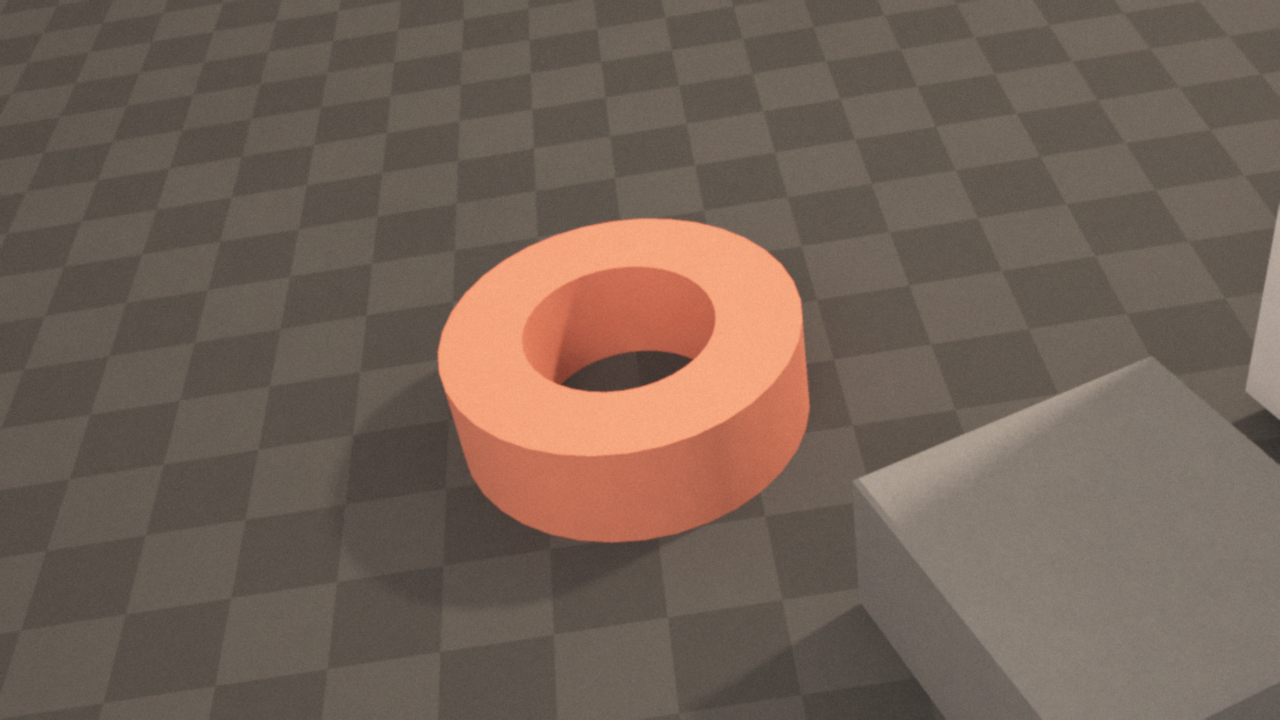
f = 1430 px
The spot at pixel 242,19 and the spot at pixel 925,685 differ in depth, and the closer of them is the spot at pixel 925,685.
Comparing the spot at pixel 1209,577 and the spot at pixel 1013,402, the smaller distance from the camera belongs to the spot at pixel 1209,577.
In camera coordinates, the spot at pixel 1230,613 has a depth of 17 cm.
